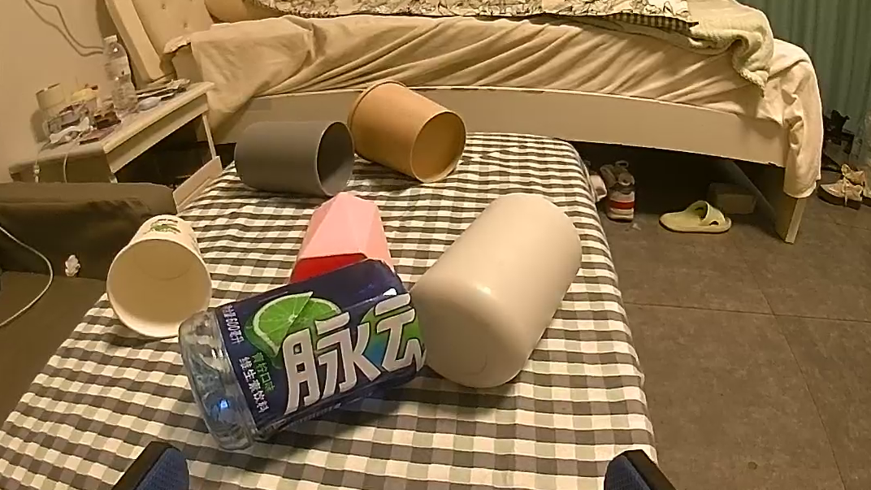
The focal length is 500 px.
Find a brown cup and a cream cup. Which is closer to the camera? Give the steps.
Brown cup: at (406, 127), depth ≈ 43.0 cm
Cream cup: at (496, 298), depth ≈ 23.0 cm
Compare the depths: 23.0 < 43.0
Closer: cream cup
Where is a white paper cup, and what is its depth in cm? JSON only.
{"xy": [159, 279], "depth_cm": 30.9}
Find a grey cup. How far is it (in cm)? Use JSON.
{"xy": [292, 156], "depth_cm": 42.8}
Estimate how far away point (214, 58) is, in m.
1.292
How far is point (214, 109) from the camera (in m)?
1.322
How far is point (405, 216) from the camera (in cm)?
42.0
